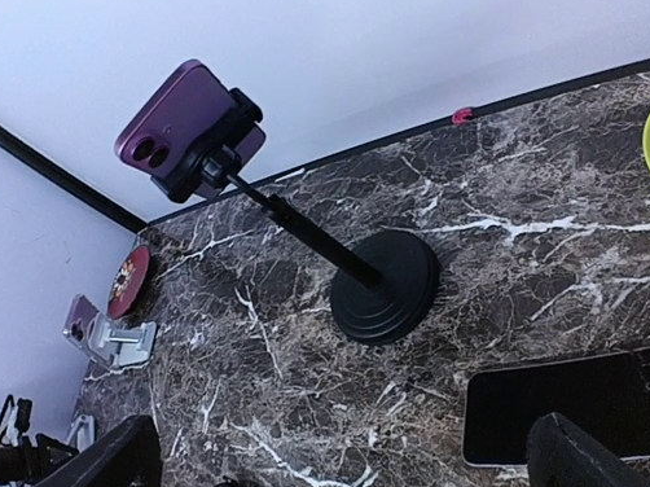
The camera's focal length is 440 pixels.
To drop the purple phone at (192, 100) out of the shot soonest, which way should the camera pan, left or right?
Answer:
right
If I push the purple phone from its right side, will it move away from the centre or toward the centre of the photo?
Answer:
away from the centre
